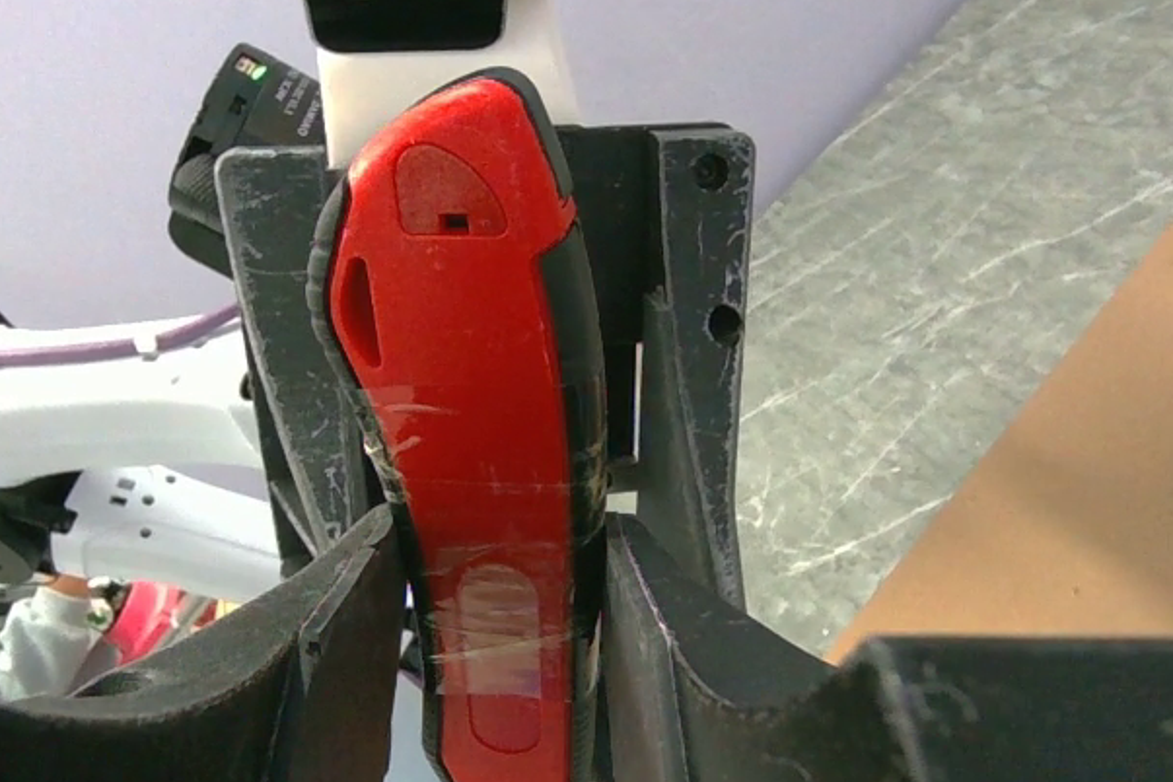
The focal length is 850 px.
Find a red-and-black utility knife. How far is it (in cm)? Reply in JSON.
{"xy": [450, 265], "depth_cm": 10.9}
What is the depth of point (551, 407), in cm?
11.8
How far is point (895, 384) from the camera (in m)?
0.50
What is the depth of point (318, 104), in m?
0.25
